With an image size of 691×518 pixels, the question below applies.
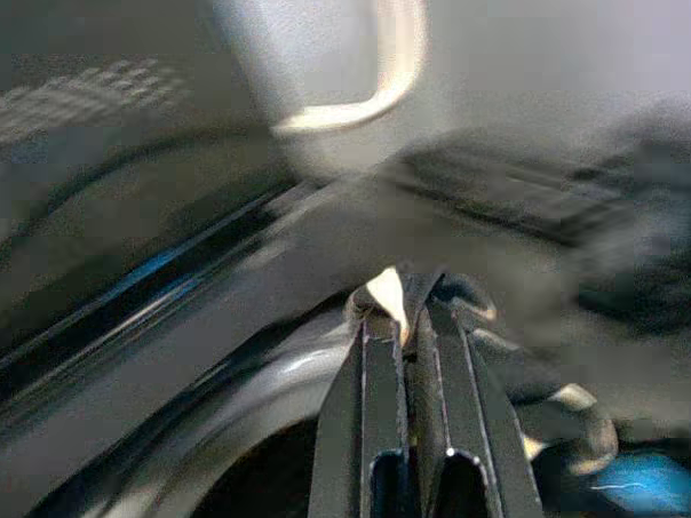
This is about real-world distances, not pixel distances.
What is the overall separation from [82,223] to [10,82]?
0.307 feet

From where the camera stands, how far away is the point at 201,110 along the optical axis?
344mm

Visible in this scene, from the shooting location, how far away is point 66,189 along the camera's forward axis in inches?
11.91

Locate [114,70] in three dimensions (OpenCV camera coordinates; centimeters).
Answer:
(-15.5, -12.7, 30.5)

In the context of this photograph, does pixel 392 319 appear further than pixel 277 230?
No

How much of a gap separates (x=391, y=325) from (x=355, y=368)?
1.4 cm

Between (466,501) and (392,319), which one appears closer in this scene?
(466,501)

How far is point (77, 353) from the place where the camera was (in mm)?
314

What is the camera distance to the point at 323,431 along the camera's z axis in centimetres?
7.3

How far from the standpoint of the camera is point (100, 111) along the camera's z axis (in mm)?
305

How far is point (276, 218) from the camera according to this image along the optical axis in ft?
1.242

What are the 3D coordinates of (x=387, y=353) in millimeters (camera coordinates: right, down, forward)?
(8, 18, 85)

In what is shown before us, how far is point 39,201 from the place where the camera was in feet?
0.966

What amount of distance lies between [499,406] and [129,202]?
1.044 feet

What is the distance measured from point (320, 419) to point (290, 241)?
0.301m

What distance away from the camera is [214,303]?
1.140ft

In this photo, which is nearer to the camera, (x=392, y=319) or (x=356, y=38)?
(x=392, y=319)

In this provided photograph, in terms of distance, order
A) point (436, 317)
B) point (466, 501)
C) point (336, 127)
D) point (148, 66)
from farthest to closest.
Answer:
point (336, 127) → point (148, 66) → point (436, 317) → point (466, 501)

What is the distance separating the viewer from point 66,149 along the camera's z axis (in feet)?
0.979

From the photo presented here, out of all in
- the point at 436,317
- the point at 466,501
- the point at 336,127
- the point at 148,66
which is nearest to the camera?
the point at 466,501

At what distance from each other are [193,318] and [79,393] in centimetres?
8.8

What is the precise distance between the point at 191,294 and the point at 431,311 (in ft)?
0.932

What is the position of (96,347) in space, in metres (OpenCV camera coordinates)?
(-0.173, 0.061, 0.319)
